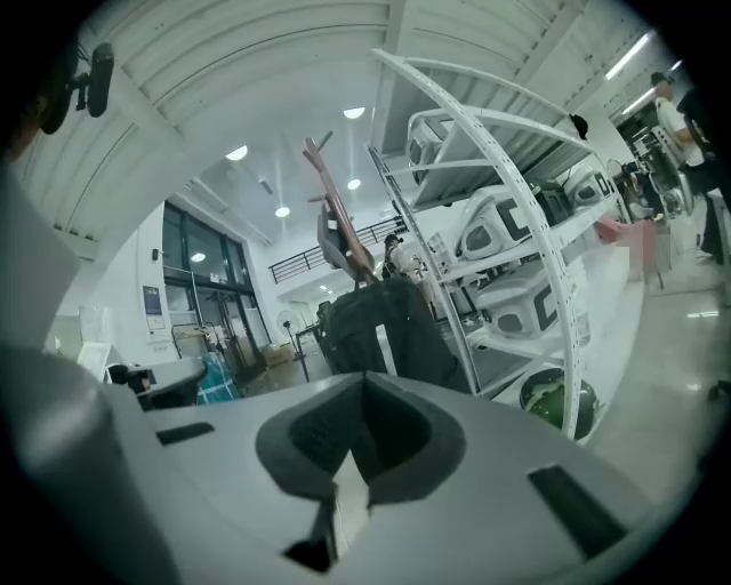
Q: I need the actual distance from the spot at (248, 366) to the bag near (383, 330), not the on-screen one. Reply in plain English.
A: The straight-line distance between the spot at (248, 366) and the bag near (383, 330) is 4.54 meters.
Q: is the spot at (271, 337) more distant from the lens than the spot at (248, 366)
Return a boolean.
A: True
Q: checking depth order, the bag near (383, 330) or the spot at (412, 259) nearer the camera? Reply in plain English.
A: Of the bag near (383, 330) and the spot at (412, 259), the shallower in depth is the bag near (383, 330).
Q: Estimate depth: the spot at (258, 210). Reply in plain English.
A: In this image, the depth of the spot at (258, 210) is roughly 4.57 meters.
Q: What's the camera's distance to the spot at (237, 306)? Reply in plain English.
A: The depth of the spot at (237, 306) is 4.08 meters.
Q: Distance of the spot at (252, 193) from the lens? Reply in plain English.
A: In this image, the depth of the spot at (252, 193) is roughly 3.92 meters.
Q: Report the depth value at the spot at (370, 342). Reply in plain English.
A: In camera coordinates, the spot at (370, 342) has a depth of 0.41 meters.
